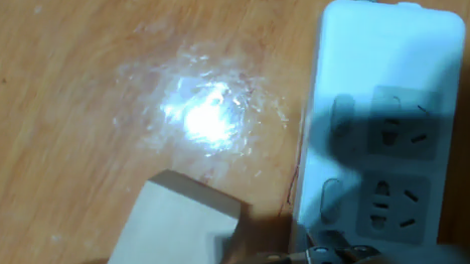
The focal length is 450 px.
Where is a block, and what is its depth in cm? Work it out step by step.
Position in the image: (178, 230)
Edge pixels: (128, 219), (220, 261)
Size in pixels = sqrt((220 - 128)^2 + (261 - 219)^2) = 101 px
Actual size ≈ 4.7 cm
Distance from the camera = focal length * actual size / size in pixels = 450 * 4.7 / 101 = 20.9 cm
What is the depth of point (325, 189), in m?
0.23
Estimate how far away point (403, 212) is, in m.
0.23
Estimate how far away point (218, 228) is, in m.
0.21
